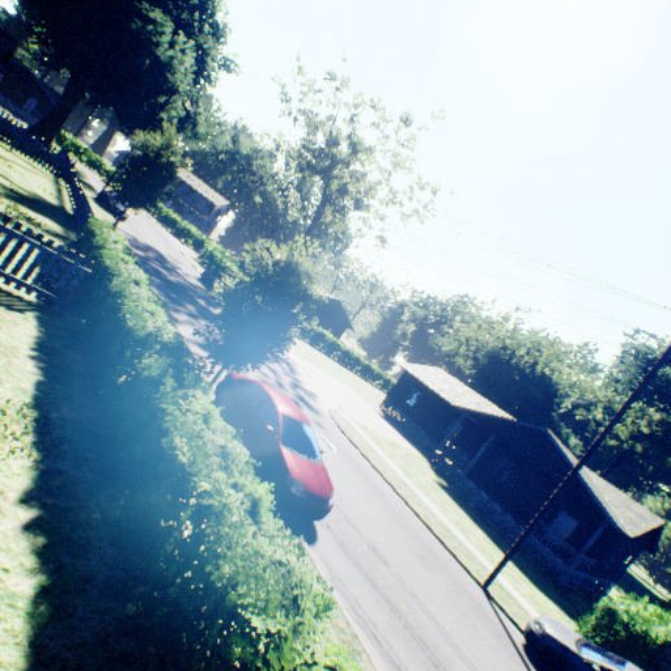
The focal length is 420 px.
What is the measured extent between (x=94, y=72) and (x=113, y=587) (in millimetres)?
50768

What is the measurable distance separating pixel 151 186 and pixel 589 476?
35414 millimetres

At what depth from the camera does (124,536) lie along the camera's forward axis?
553 cm

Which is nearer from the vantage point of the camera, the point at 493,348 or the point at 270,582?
the point at 270,582

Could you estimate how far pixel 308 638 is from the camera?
3.96 metres

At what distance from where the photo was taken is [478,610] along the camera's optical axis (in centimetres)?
1258

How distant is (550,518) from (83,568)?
102 feet

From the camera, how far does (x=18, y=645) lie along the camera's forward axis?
396cm

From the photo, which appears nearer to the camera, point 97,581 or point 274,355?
point 97,581

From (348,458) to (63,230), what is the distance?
16.3 m

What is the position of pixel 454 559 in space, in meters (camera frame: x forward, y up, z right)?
(15.33, -7.96, 4.22)

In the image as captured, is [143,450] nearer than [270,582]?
No

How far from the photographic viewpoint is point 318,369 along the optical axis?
1393 inches

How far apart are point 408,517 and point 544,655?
17.7ft

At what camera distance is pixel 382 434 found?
2815 cm

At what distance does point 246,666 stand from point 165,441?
9.72 feet

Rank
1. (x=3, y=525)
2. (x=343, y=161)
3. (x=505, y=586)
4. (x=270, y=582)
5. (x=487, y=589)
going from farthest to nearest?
(x=343, y=161) > (x=505, y=586) > (x=487, y=589) > (x=3, y=525) > (x=270, y=582)

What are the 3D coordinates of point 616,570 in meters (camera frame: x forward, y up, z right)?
(31.52, -17.00, 20.28)

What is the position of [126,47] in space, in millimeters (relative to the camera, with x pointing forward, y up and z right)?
(39307, 28060, -20434)

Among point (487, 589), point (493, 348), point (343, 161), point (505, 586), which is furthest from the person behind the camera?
point (493, 348)

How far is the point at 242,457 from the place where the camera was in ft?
21.0

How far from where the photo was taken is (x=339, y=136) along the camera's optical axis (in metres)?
39.4

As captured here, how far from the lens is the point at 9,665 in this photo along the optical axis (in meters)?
3.78
